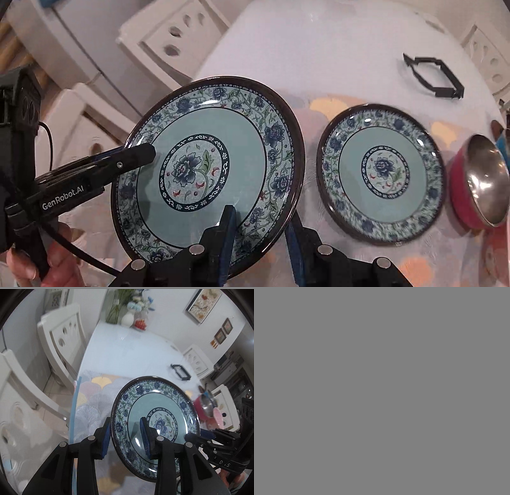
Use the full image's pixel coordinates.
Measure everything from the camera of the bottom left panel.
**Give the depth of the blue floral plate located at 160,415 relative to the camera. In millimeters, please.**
I'd estimate 150 millimeters.

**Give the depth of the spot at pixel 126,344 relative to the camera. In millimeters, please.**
I'd estimate 459 millimeters.

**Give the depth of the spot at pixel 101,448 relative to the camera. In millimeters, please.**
I'd estimate 69 millimeters.

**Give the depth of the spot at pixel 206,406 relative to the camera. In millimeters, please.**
I'd estimate 343 millimeters.

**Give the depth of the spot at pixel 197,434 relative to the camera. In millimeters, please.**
I'd estimate 138 millimeters.

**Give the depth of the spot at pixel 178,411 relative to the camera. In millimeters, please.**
I'd estimate 165 millimeters.

